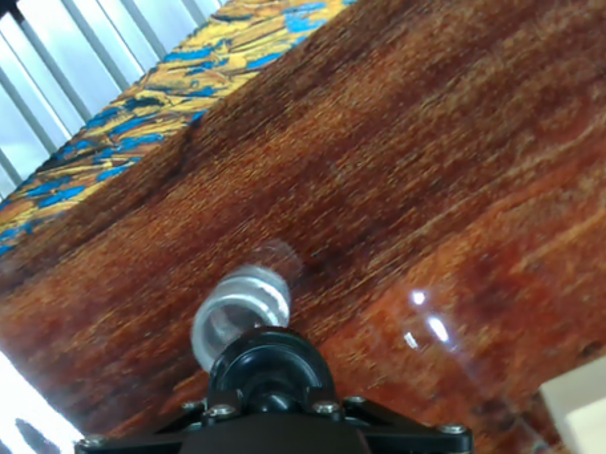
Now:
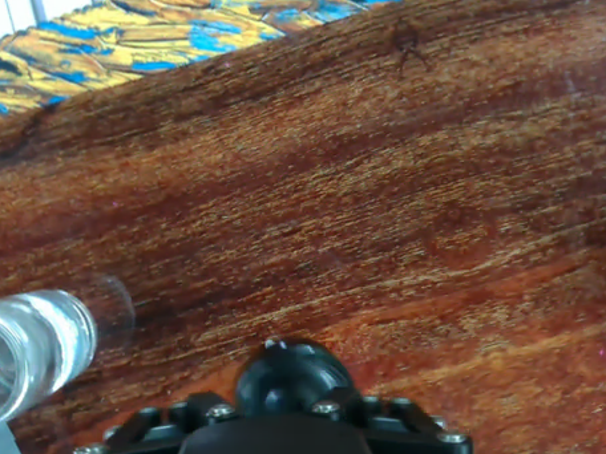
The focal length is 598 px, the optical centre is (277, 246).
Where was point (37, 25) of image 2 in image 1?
[163, 60]
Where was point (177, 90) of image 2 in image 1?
[289, 74]
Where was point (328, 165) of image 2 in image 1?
[432, 92]
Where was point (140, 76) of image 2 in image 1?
[256, 72]
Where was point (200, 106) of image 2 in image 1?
[311, 80]
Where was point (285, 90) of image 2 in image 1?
[377, 41]
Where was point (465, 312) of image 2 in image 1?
[581, 175]
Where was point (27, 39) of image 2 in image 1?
[158, 73]
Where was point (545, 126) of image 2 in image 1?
out of view
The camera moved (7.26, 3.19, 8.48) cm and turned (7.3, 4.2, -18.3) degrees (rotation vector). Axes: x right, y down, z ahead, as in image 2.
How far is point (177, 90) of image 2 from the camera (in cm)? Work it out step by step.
Match in image 1: (289, 74)
Lens distortion: small
With the camera's turn undone = (289, 74) rotated by (-7.3, -4.2, 18.3) degrees = (286, 158)
Disparity in x = 286 - 177 = 109 px
Pixels from centre = 286 - 277 = 9 px
Depth = (focal length * move right - pixels from centre * move ahead) / disparity = (598 * 7.26 - 9 * 8.48) / 109 = (4341.48 - 76.32) / 109 = 4265.16 / 109 = 39.1 cm
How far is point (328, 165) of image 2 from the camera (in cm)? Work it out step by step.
Match in image 1: (432, 92)
Lens distortion: small
With the camera's turn undone = (432, 92) rotated by (-7.3, -4.2, 18.3) degrees = (411, 219)
Disparity in x = 411 - 328 = 83 px
Pixels from centre = 411 - 277 = 134 px
Depth = (focal length * move right - pixels from centre * move ahead) / disparity = (598 * 7.26 - 134 * 8.48) / 83 = (4341.48 - 1136.32) / 83 = 3205.16 / 83 = 38.6 cm
